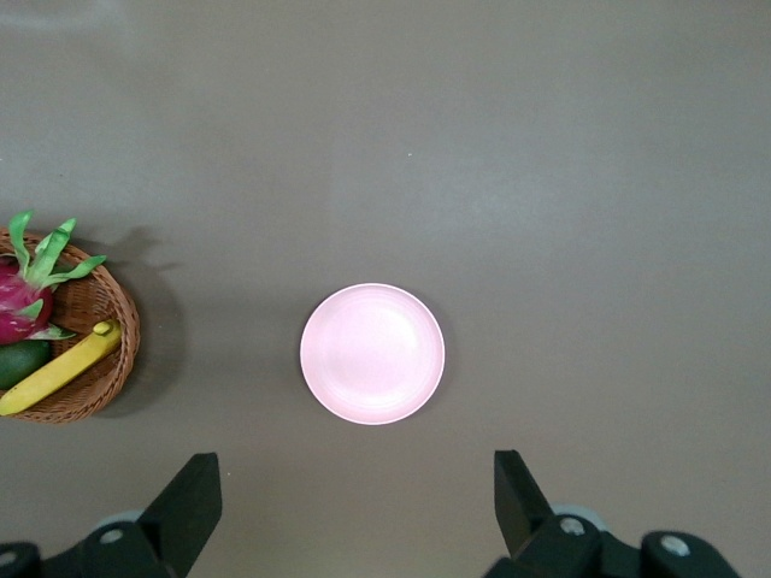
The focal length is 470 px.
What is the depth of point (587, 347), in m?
0.654
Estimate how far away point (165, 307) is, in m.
0.660
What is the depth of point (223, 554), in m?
0.697
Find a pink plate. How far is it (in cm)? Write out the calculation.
Position in the image: (374, 343)
Endpoints: (300, 354), (443, 354)
Span in pixels = 443 − 300 = 143 px
Actual span ≈ 19.6 cm
Depth = focal length × actual span ÷ span in pixels = 470 × 19.6 ÷ 143 = 64.4 cm
